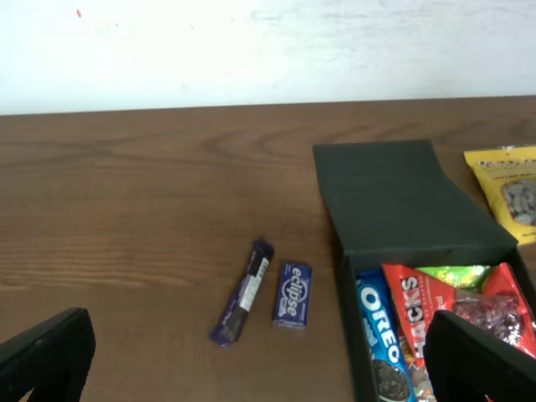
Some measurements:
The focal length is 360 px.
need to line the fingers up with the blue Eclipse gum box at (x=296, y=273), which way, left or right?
right

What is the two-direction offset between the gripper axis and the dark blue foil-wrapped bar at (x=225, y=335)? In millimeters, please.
left 36 / down 256

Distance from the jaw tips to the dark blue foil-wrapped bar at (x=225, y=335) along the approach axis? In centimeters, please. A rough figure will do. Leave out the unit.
24

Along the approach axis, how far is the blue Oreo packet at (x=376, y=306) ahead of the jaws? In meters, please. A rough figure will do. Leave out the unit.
0.25

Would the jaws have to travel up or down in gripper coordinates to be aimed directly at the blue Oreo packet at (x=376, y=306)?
down

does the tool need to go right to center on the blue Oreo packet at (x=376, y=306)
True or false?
true

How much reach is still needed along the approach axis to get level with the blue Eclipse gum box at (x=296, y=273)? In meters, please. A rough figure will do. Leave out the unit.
0.31

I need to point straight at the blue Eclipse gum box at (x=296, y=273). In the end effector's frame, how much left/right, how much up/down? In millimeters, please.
right 52 / down 214

